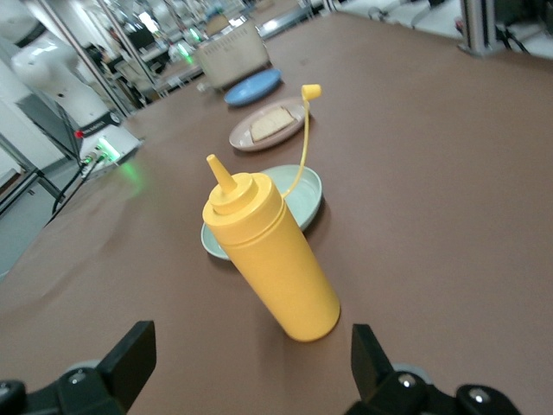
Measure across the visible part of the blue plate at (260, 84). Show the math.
Actual span ≈ 18.9 cm
Opposite edges: (226, 101), (281, 74)
Span in the image = √((281 − 226)² + (101 − 74)²) = 61 px
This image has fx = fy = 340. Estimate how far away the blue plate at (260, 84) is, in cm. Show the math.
Depth = focal length × actual span ÷ span in the image = 340 × 18.9 ÷ 61 = 105.3 cm
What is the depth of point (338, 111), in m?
0.693
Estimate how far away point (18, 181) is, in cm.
177.3
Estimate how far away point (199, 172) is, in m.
0.768
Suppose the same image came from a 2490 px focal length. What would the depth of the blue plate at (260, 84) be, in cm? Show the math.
Depth = focal length × actual span ÷ span in the image = 2490 × 18.9 ÷ 61 = 771.5 cm
